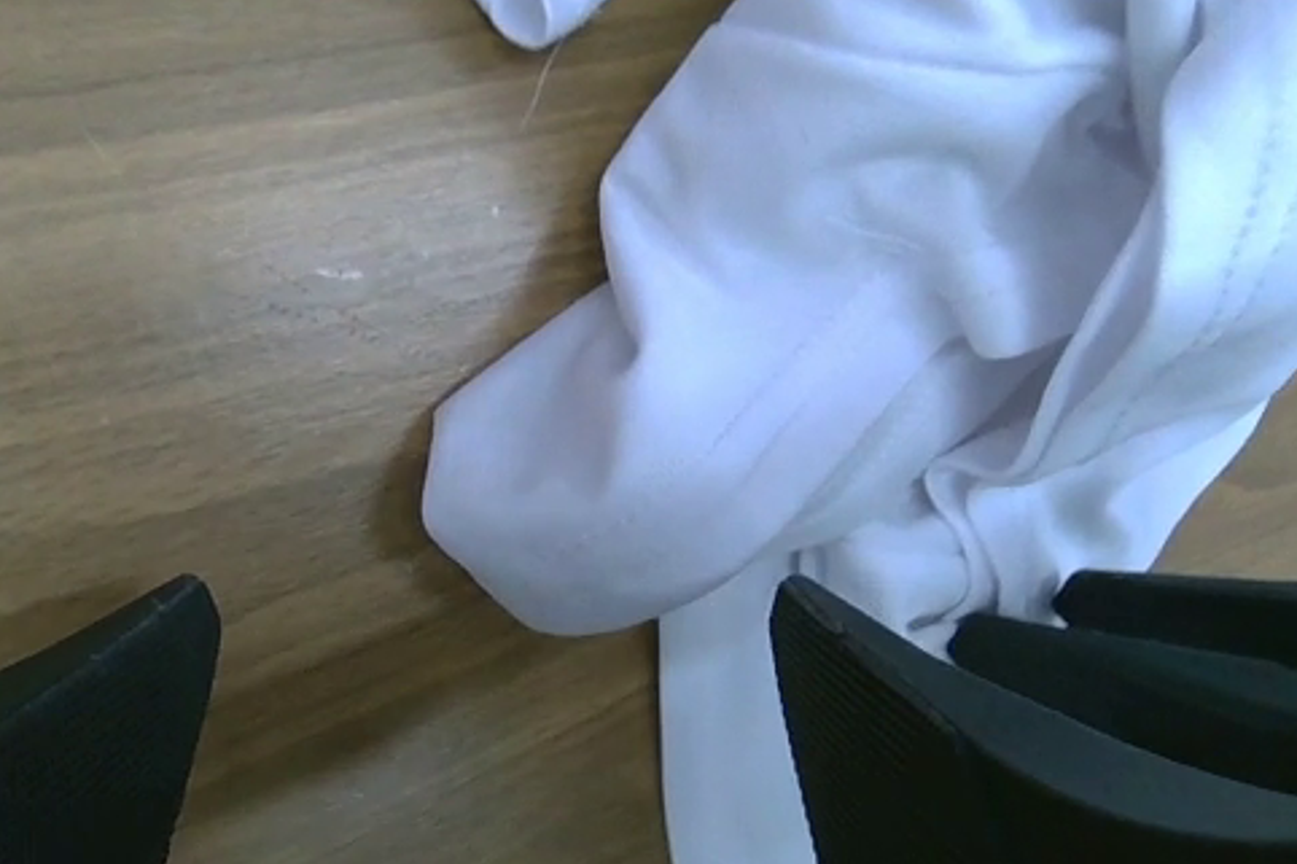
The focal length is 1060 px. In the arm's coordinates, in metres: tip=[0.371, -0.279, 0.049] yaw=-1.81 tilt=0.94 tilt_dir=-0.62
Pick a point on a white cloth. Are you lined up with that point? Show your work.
White cloth: at (994, 211)
Going straight down, the gripper lands at: (407, 575)
Offset right in the picture ≈ 0.069 m
Offset up in the picture ≈ 0.056 m
Picture right, in the arm's axes = (cos(yaw), sin(yaw)) = (cos(-1.81), sin(-1.81)) = (-0.237, -0.972)
Picture up, in the arm's axes = (-sin(yaw), cos(yaw)) = (0.972, -0.237)
Move = offset right * picture right + offset up * picture up = 0.069 * (-0.237, -0.972) + 0.056 * (0.972, -0.237) = (0.038, -0.080) m
Target = tip + move = (0.371, -0.279) + (0.038, -0.080) = (0.409, -0.359) m
Distance to move = sqrt(0.038^2 + (-0.080)^2) = 0.089 m
Lined up (within 0.02 m)? 0.089 >= 0.02, so no
